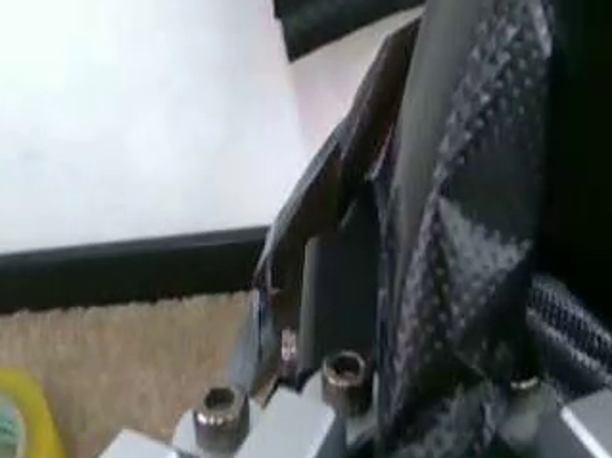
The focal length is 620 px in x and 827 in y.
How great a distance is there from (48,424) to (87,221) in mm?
124

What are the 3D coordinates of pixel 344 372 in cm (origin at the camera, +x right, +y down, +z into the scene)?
(0.6, 1.7, 10.0)

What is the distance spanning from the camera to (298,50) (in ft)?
1.236

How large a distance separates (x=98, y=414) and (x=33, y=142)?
162 millimetres

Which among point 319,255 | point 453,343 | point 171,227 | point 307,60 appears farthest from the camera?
point 171,227

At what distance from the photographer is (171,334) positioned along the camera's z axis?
527 millimetres

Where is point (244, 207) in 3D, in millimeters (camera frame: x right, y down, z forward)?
(-49, -13, 512)

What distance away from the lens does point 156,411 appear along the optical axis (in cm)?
48.8

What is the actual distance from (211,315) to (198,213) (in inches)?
2.74

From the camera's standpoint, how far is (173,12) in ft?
1.367

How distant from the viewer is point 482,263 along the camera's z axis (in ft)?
0.274

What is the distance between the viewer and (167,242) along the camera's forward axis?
0.520 meters

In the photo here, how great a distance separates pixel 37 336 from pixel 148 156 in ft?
0.523

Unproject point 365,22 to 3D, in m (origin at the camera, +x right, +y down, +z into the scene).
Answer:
(0.038, -0.098, 0.390)

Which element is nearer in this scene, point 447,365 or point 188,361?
point 447,365

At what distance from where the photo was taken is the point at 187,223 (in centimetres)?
51.5

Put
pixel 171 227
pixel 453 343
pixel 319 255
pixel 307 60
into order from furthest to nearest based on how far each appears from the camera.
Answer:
pixel 171 227 → pixel 307 60 → pixel 319 255 → pixel 453 343

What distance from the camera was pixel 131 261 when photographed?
522 mm

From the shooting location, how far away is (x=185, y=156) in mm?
479

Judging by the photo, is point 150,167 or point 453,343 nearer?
point 453,343

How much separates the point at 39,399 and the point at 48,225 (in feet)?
0.352

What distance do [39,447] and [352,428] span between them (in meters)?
0.395

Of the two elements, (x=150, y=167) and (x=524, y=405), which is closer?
(x=524, y=405)
